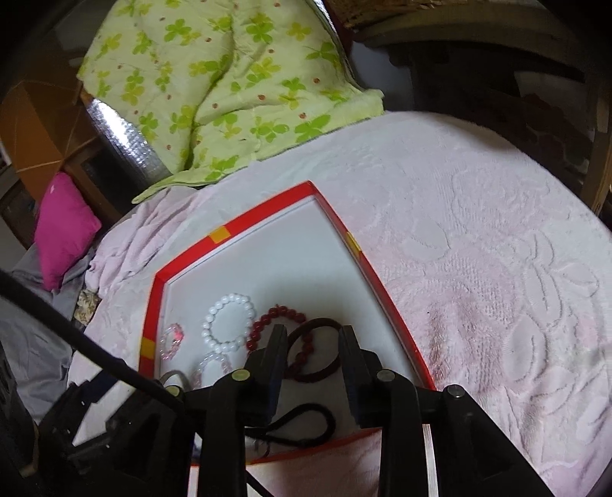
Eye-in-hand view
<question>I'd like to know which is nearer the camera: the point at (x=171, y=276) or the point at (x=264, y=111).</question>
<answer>the point at (x=171, y=276)</answer>
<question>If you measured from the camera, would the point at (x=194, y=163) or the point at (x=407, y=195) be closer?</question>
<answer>the point at (x=407, y=195)</answer>
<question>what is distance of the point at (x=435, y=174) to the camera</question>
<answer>10.1 inches</answer>
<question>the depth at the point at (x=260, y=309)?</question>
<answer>8.7 inches</answer>
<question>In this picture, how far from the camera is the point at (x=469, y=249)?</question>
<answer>7.1 inches</answer>
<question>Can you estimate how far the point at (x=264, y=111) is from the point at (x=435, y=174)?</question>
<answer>21.5 inches</answer>
